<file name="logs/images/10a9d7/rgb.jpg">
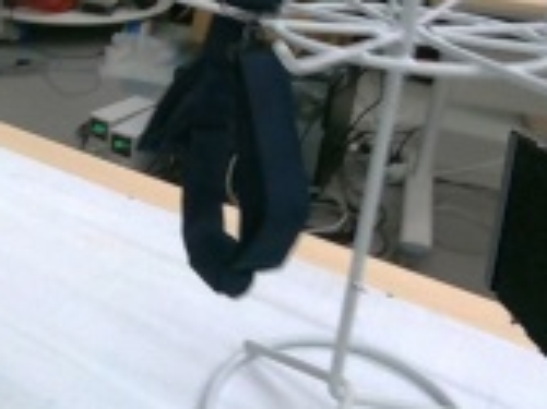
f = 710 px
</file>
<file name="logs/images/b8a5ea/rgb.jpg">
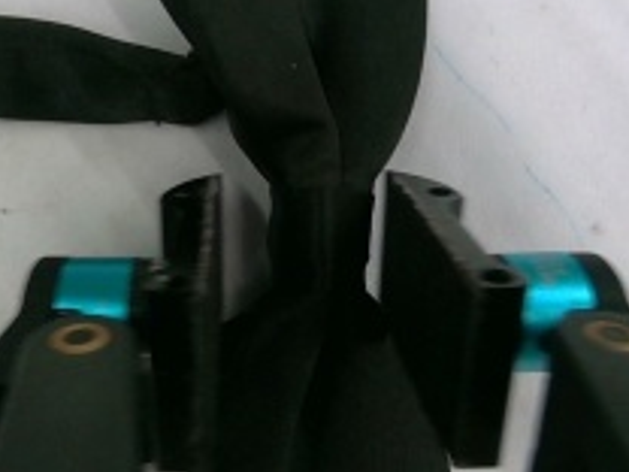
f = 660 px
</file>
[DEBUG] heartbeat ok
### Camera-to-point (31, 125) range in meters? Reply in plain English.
About 0.11 metres.

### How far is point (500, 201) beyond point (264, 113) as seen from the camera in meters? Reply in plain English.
Point (500, 201) sits 0.04 metres further back.

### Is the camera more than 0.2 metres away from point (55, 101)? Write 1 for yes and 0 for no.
0

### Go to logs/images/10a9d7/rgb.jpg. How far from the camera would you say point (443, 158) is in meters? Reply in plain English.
That's 2.37 metres.

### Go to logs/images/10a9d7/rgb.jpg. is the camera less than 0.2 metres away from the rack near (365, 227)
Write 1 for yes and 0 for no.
0

